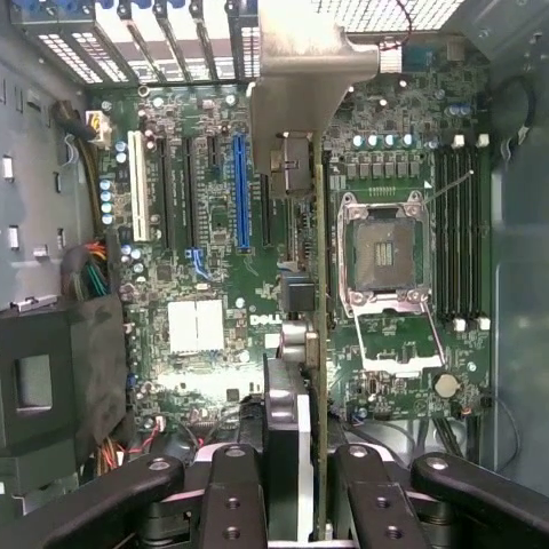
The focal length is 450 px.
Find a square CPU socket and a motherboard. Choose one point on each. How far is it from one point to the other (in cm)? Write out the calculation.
Square CPU socket: at (383, 240), depth ~ 37.2 cm
Motherboard: at (213, 248), depth ~ 37.1 cm
Gap across the image ~ 14.0 cm
Depth gap = 37.2 - 37.1 = 0.1 cm
Total distance = sqrt(gap across the image**2 + depth gap**2) = sqrt(14.0**2 + 0.1**2) = 14.0 cm
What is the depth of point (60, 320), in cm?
25.5
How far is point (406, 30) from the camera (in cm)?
32.4
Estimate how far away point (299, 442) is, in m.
0.110
